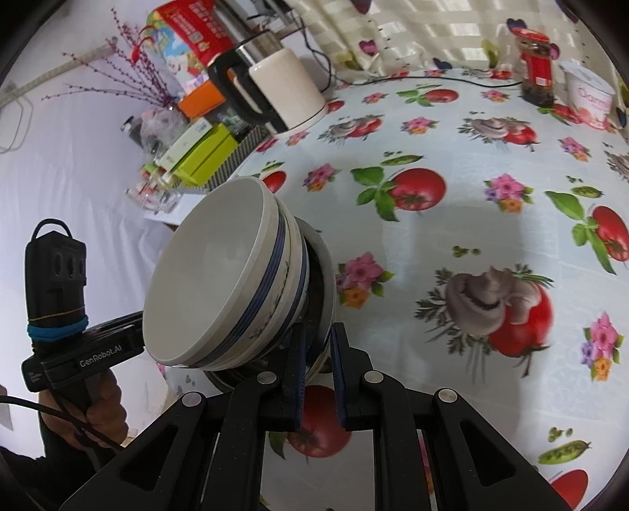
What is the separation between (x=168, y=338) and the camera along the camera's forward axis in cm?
12.2

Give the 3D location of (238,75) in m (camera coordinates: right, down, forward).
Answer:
(-0.145, -0.368, 0.339)

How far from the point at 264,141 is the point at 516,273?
55.6cm

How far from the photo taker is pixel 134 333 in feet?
0.392

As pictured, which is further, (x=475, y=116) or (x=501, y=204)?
(x=475, y=116)

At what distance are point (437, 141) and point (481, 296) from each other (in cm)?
21.2

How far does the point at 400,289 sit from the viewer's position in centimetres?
19.8

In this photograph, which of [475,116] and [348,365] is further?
[475,116]

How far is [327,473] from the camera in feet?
0.478

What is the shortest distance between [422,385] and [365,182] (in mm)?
231

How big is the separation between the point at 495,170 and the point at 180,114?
0.881 metres

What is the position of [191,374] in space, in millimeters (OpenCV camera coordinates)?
(-165, 144, 274)

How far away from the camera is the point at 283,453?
0.561 ft

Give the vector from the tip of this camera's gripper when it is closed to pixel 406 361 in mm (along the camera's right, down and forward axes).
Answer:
(70, 35, 38)

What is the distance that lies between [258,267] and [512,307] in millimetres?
184

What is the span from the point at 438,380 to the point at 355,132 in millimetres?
366

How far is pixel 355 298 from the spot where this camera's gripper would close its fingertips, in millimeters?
94

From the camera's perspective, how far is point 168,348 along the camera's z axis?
4.46 inches

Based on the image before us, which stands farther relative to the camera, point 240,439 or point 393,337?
point 393,337

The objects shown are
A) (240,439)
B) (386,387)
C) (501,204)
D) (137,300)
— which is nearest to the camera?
(240,439)

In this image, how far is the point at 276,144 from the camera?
0.467m

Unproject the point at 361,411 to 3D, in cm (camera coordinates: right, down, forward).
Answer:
(1.5, 4.5, 6.5)

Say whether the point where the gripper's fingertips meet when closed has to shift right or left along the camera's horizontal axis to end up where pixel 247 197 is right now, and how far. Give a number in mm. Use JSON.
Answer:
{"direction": "left", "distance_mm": 41}

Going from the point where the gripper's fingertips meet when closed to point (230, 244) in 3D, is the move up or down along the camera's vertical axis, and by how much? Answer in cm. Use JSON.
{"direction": "up", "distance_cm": 5.2}

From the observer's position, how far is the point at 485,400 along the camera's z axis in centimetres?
12.1

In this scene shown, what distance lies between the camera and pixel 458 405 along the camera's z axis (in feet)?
0.186

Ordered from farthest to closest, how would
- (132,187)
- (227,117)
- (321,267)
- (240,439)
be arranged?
(132,187) → (227,117) → (321,267) → (240,439)
